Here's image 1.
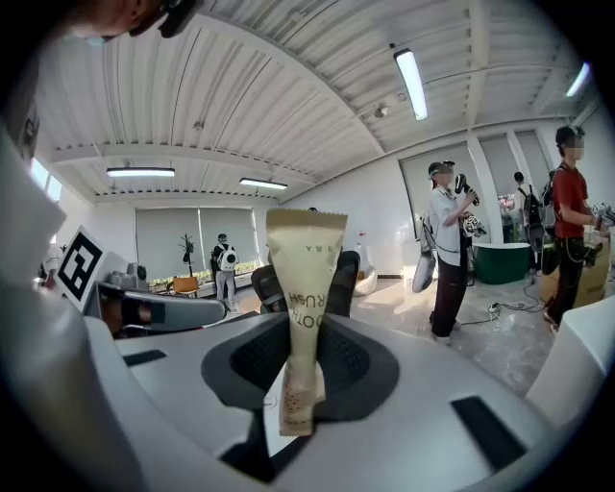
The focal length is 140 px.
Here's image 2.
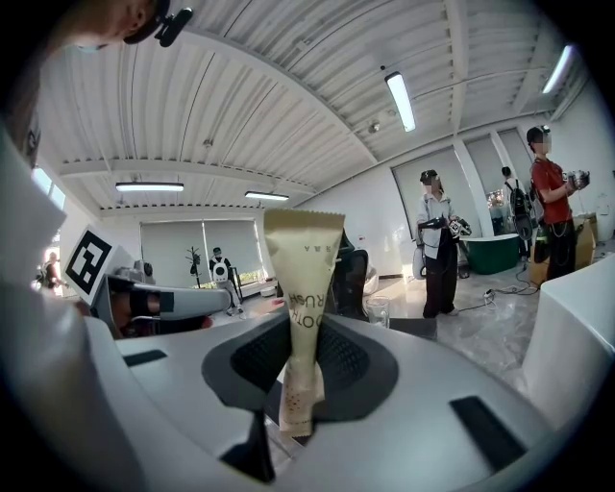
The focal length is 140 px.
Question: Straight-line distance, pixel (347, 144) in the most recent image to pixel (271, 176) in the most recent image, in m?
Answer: 1.72 meters

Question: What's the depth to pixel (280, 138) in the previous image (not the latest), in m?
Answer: 2.12 meters

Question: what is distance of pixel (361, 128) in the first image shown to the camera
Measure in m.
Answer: 1.80 meters

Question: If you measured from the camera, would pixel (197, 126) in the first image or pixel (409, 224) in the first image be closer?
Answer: Pixel (197, 126) in the first image

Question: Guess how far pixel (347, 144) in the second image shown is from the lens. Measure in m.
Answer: 2.40 meters

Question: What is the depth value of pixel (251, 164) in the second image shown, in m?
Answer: 2.47 meters

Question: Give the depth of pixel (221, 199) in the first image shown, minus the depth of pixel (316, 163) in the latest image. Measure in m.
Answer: 0.82 meters

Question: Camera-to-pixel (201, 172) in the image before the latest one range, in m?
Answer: 2.48 meters

